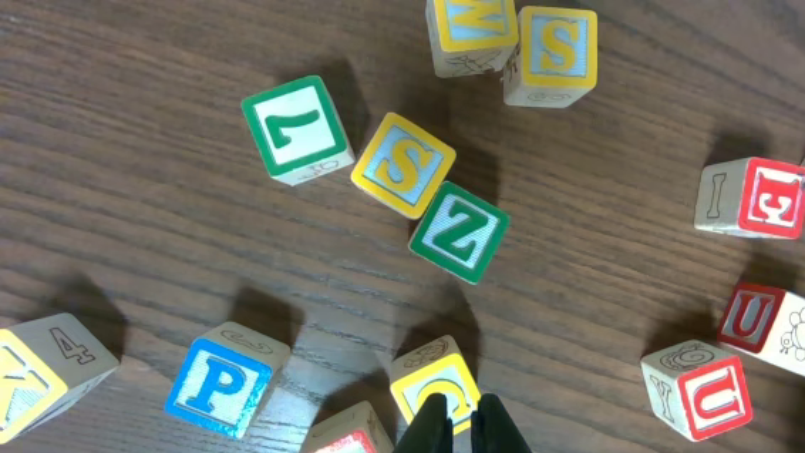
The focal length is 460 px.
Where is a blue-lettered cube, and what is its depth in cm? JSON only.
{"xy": [235, 358], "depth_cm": 16.7}
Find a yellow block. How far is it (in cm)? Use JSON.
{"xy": [441, 369], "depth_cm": 17.6}
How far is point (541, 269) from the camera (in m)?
0.21
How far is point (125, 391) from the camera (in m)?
0.19
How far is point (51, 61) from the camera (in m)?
0.18
